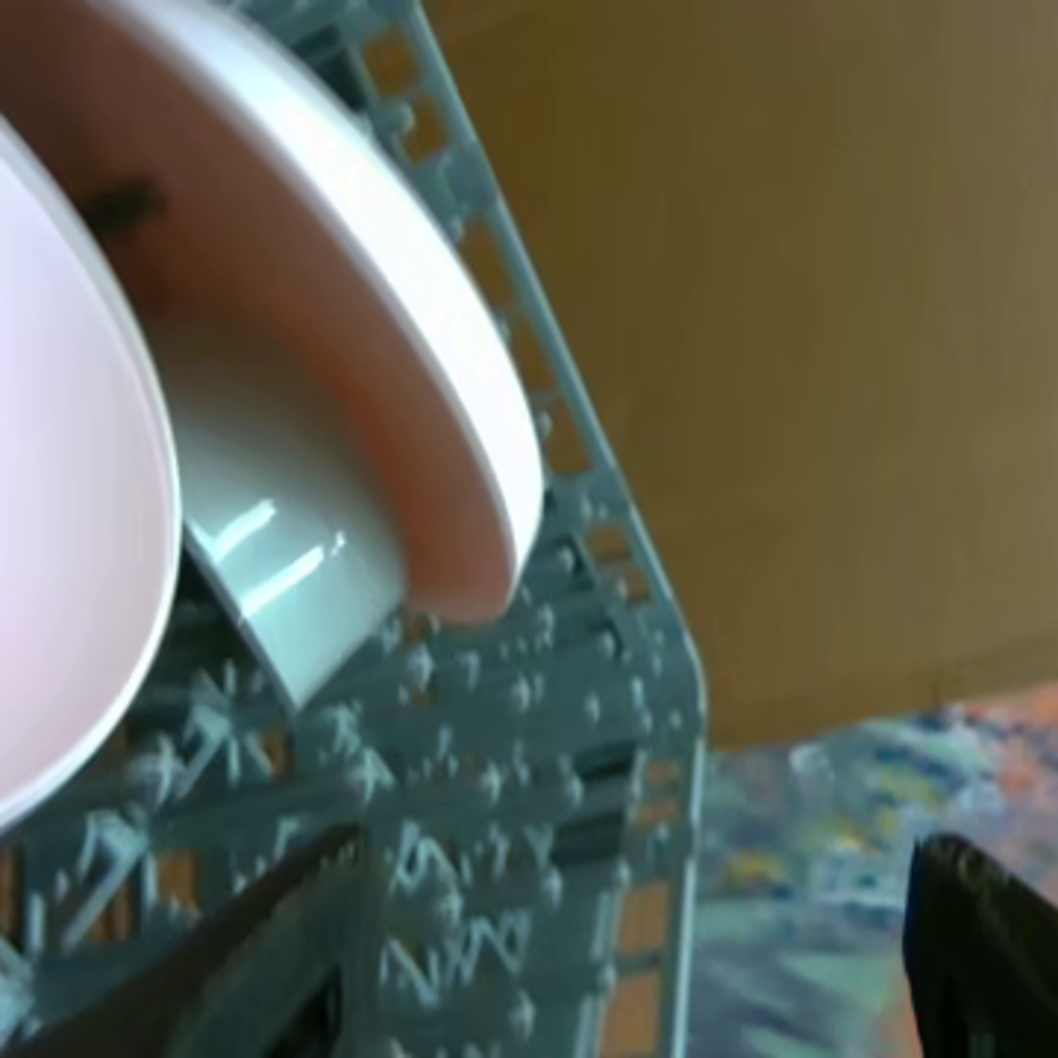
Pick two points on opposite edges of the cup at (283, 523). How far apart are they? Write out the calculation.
True size ≈ 9.4 cm
Opposite edges: (174, 319), (352, 650)
Size in the image = √((352 − 174)² + (650 − 319)²) = 376 px
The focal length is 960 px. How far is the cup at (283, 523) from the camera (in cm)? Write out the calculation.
Distance from the camera = focal length × true size ÷ size in the image = 960 × 9.4 ÷ 376 = 24.0 cm
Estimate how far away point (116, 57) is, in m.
0.177
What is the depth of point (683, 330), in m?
0.681
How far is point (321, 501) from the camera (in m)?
0.227
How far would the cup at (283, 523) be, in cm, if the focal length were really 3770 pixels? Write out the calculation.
Distance from the camera = focal length × true size ÷ size in the image = 3770 × 9.4 ÷ 376 = 94.2 cm
